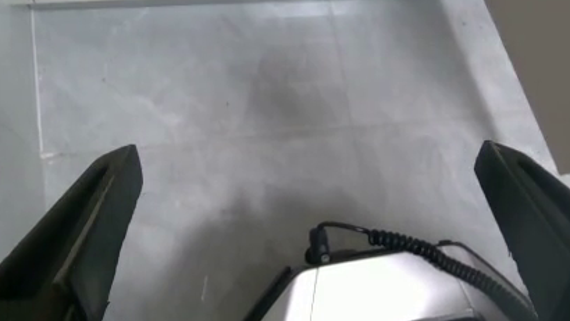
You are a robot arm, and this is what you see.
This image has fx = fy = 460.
Depth comparison of the surface at 160,245 and the surface at 526,113: the farther is the surface at 526,113.
The distance between the lens and the surface at 50,181 is 77.2 centimeters.
The surface at 145,20 has a depth from the camera of 86.0 centimeters.
The actual distance between the surface at 145,20 and the surface at 50,181 is close to 34.2 centimeters.
From where the picture was taken, the surface at 125,296 is about 75.5 centimeters away.
The range from the camera to the surface at 191,173 is 82.1 centimeters.
The distance between the lens and the surface at 84,111 is 80.6 centimeters.
